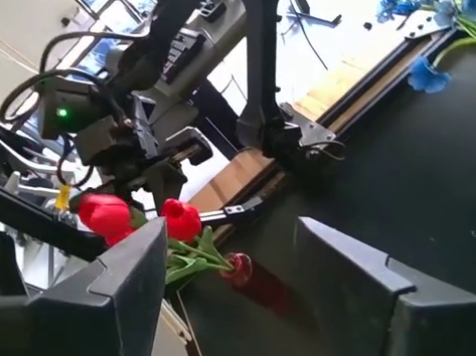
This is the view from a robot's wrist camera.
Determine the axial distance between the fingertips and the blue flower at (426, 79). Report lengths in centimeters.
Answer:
Along the gripper's pointing direction, the blue flower at (426, 79) lies ahead of the fingertips by 20.8 cm.
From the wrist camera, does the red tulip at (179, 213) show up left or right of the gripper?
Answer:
Relative to my fingers, the red tulip at (179, 213) is on my left.
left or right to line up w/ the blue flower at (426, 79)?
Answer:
Aligning the TCP with the blue flower at (426, 79) requires a shift to the right.
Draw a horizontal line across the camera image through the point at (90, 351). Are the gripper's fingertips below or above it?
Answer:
The gripper's fingertips appear above the point at (90, 351) in the camera image.
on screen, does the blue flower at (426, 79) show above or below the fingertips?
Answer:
The blue flower at (426, 79) appears above the fingertips in the image.
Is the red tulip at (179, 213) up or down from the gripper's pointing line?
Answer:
In the gripper's frame, the vertical direction toward the red tulip at (179, 213) is down.
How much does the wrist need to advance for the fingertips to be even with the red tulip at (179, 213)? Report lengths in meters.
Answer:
Along the tool axis, the red tulip at (179, 213) sits beyond the tool tip by 0.162 m.
